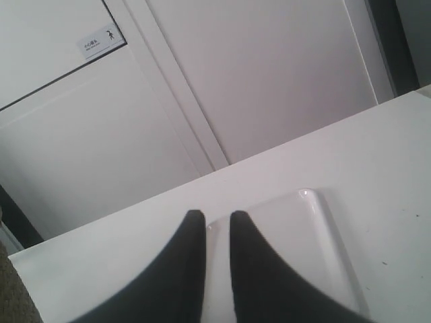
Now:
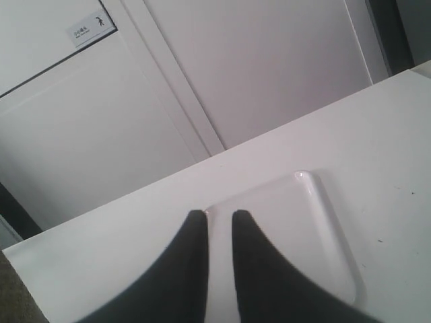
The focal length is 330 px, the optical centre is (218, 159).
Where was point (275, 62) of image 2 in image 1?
[281, 79]
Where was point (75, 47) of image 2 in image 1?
[85, 59]
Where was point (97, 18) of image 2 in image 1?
[108, 32]
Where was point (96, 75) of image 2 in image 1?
[104, 86]
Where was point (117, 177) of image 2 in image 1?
[120, 188]
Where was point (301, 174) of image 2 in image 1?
[305, 192]
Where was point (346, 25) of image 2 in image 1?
[351, 45]
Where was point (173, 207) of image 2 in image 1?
[176, 221]
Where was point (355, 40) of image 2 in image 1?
[360, 60]
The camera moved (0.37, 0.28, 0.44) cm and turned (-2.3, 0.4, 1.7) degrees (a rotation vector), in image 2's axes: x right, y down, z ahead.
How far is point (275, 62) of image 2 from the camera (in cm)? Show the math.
Same point in image 1: (281, 79)
Lens distortion: small
Without the rotation = (281, 79) rotated by (2.3, -0.4, -1.7) degrees = (277, 63)
Disparity in x = 277 - 275 = 2 px, too small to triangulate
Depth by eye ≈ 107.7 cm
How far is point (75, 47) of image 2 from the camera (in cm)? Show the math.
Same point in image 1: (85, 59)
Lens distortion: small
Without the rotation = (85, 59) rotated by (2.3, -0.4, -1.7) degrees = (77, 48)
Disparity in x = 77 - 75 = 2 px, too small to triangulate
Depth by eye ≈ 109.5 cm
